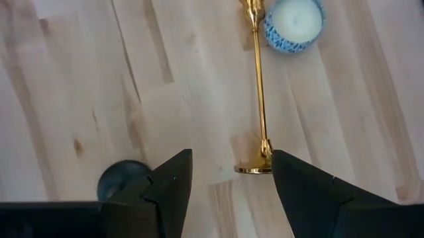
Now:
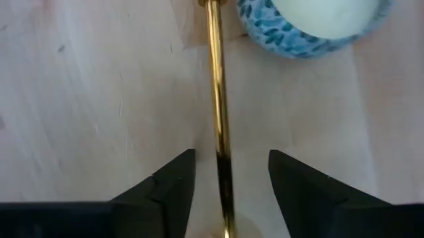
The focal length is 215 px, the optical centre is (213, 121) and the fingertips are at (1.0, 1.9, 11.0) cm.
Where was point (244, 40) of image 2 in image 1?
[268, 47]
